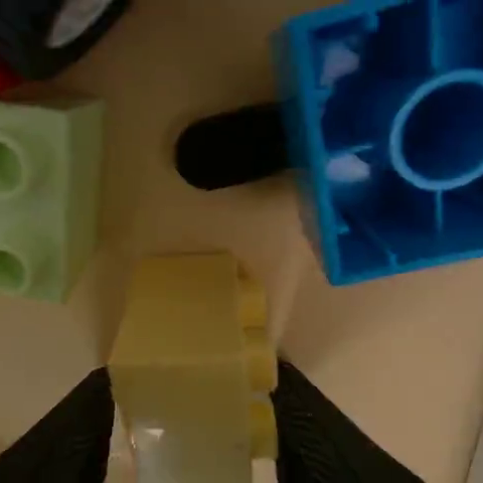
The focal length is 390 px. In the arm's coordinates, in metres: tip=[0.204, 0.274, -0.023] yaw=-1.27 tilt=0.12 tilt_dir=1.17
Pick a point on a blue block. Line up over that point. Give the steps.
Blue block: at (390, 83)
Spot straight below the gripper: (194, 372)
Offset right in the image ≈ 0.027 m
Offset up in the image ≈ 0.068 m
Image right, in the arm's axes = (cos(yaw), sin(yaw)) = (cos(-1.27), sin(-1.27)) = (0.296, -0.955)
Image up, in the arm's axes = (-sin(yaw), cos(yaw)) = (0.955, 0.296)
Move = offset right × image right + offset up × image up = 0.027 × (0.296, -0.955) + 0.068 × (0.955, 0.296) = (0.073, -0.006) m
Target = tip + move = (0.204, 0.274) + (0.073, -0.006) = (0.277, 0.268) m
Length of the move = √(0.073² + (-0.006)²) = 0.073 m
Lined up before the move (within 0.02 m)? 0.073 ≥ 0.02, so no
